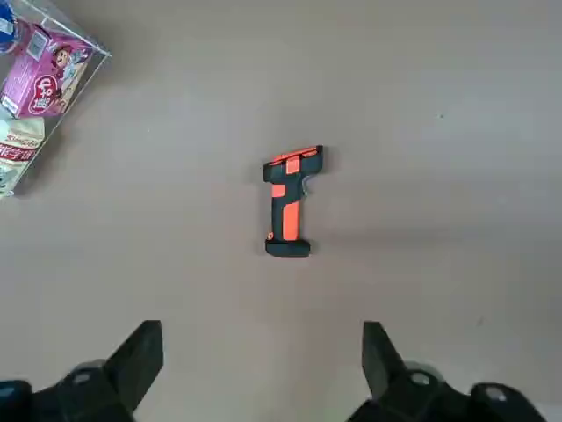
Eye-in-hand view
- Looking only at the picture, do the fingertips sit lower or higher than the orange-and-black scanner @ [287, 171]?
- Lower.
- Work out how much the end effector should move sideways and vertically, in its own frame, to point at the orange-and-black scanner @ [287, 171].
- Right: 9 millimeters and up: 71 millimeters.
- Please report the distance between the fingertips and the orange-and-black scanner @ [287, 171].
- Approx. 440 millimeters.
